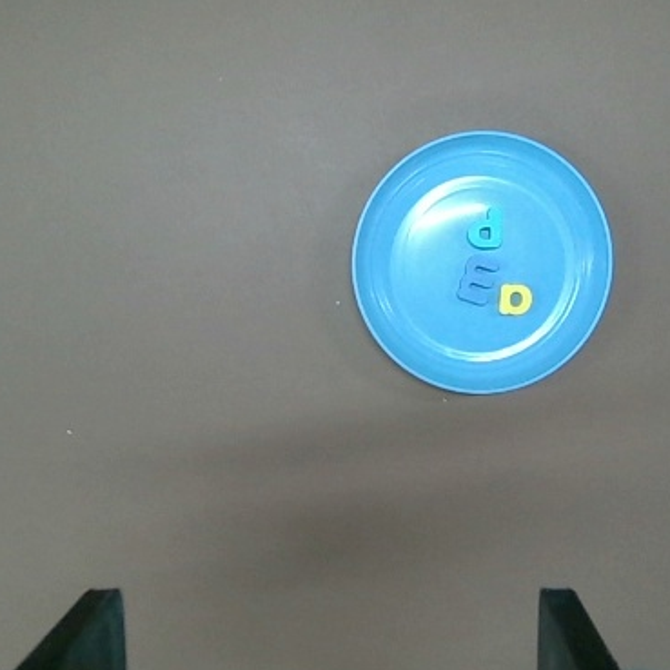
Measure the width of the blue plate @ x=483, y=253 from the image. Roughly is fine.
20 cm.

